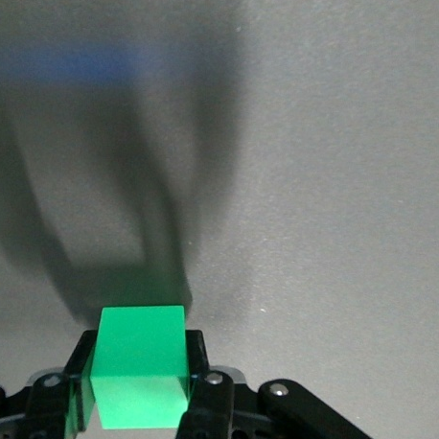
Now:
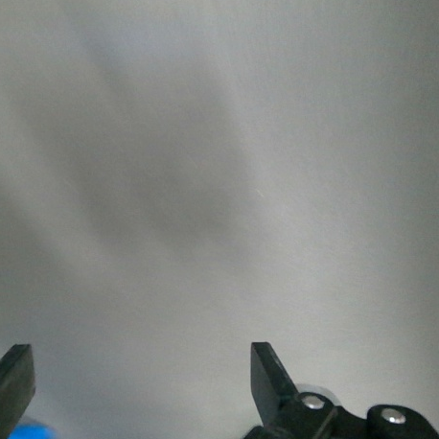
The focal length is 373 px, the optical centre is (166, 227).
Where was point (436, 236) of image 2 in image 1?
out of view
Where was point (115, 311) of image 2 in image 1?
out of view
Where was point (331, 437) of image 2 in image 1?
on the gripper
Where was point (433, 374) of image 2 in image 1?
out of view
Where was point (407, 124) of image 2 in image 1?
out of view
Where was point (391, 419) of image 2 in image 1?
on the gripper
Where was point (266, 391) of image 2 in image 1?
on the gripper
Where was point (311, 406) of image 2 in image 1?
on the gripper
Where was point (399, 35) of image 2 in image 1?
out of view
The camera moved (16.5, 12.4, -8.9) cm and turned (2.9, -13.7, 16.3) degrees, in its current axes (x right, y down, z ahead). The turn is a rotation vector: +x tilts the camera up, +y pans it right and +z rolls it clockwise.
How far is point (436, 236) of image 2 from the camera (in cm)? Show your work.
Same point in image 1: out of view, so can't triangulate
Depth ≈ 28.2 cm
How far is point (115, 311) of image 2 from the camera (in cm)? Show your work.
Same point in image 1: out of view, so can't triangulate
Depth ≈ 33.1 cm
